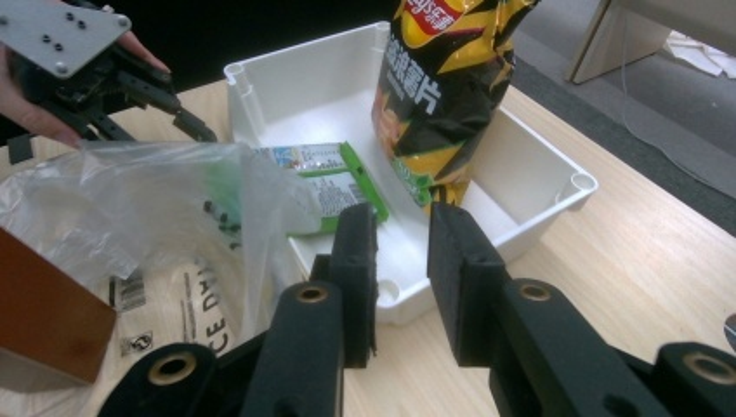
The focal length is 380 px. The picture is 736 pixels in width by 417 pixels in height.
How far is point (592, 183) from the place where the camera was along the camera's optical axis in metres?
0.273

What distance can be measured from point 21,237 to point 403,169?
0.278 meters

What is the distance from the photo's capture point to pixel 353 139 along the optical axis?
417mm

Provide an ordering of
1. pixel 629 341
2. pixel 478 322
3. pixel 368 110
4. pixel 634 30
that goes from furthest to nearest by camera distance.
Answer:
pixel 634 30, pixel 368 110, pixel 629 341, pixel 478 322

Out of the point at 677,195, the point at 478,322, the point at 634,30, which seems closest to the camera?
the point at 478,322

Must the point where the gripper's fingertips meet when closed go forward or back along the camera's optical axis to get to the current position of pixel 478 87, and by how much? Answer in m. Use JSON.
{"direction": "forward", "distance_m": 0.136}

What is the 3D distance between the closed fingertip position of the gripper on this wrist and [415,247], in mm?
222

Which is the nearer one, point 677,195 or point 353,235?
point 353,235

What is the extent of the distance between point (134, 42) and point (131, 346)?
234mm

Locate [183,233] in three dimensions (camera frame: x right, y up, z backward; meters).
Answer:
(-0.147, -0.020, -0.301)

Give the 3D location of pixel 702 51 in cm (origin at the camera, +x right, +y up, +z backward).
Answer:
(150.0, 70.4, -168.3)

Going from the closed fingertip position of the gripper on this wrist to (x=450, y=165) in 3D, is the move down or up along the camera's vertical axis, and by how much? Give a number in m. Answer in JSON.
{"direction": "up", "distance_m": 0.040}

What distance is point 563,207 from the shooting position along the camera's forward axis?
25.8 cm

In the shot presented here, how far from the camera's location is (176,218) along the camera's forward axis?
28.4 centimetres

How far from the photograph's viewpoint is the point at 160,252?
12.09 inches

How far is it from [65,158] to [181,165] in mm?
78

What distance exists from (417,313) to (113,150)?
0.235 meters

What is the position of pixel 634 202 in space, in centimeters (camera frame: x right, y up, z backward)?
(25.9, 0.6, -36.3)

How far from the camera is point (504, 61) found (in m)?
0.243

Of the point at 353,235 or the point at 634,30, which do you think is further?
the point at 634,30

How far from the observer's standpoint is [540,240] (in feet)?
1.100

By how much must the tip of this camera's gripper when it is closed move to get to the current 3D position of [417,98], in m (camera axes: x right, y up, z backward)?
(0.028, 0.088, -0.165)

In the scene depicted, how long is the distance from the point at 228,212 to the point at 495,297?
226 millimetres

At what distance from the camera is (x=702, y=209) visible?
3.838ft

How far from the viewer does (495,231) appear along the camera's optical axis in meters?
0.341

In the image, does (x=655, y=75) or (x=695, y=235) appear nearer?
(x=695, y=235)

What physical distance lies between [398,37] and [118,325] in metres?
0.312
